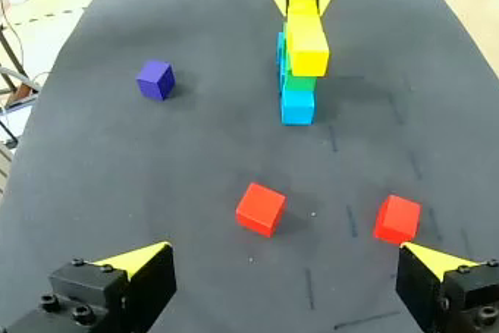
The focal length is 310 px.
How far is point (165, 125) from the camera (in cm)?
30.7
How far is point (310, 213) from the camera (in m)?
0.270
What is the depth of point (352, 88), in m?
0.359
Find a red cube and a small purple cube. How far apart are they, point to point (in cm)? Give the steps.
Red cube: pixel (260, 209), depth ≈ 23.7 cm
Small purple cube: pixel (156, 79), depth ≈ 30.1 cm
Offset across the image ≈ 16.8 cm
Depth offset = 30.1 − 23.7 = 6.4 cm
Distance = √(offset across the image² + depth offset²) = √(16.8² + 6.4²) = 18.0 cm
